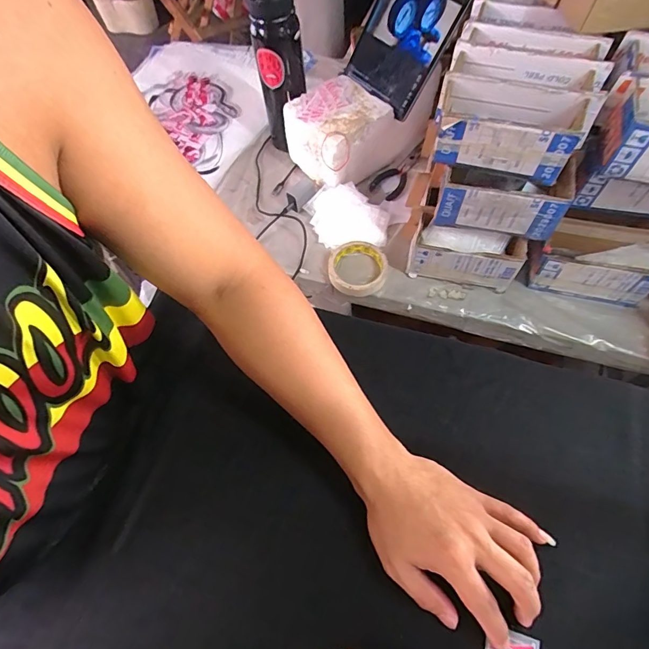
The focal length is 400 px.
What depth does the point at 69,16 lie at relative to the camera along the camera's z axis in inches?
7.82

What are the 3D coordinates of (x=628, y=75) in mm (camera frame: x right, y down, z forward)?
(360, -294, 491)

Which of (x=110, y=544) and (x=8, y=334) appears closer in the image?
(x=8, y=334)

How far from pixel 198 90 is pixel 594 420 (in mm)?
961

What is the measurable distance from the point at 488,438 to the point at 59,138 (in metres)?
0.401

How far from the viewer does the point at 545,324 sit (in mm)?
590

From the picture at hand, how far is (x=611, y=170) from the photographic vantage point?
1.654 ft

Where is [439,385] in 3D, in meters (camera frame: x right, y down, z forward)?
(0.119, 0.064, 0.416)

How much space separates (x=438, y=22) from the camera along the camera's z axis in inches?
24.26

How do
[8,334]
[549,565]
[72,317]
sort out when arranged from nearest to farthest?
[8,334], [72,317], [549,565]

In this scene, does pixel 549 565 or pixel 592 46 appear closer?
pixel 549 565

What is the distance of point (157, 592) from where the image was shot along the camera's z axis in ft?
1.108

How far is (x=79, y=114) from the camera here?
0.205 metres

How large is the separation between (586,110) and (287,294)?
0.419m

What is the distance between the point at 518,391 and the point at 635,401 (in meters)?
0.116

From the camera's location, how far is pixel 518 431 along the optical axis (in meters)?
0.389

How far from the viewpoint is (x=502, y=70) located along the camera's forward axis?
53.1cm

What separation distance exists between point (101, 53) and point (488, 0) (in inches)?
23.41

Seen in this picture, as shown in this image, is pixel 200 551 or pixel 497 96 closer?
pixel 200 551

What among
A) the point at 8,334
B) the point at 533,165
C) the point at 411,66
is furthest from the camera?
the point at 411,66

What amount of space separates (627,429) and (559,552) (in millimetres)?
142

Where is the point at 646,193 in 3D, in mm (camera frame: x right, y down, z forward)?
(427, -173, 545)

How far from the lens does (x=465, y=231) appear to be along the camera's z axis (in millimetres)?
592
